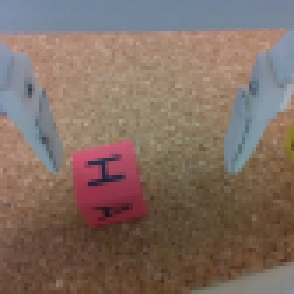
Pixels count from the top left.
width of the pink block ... 1.2 inches
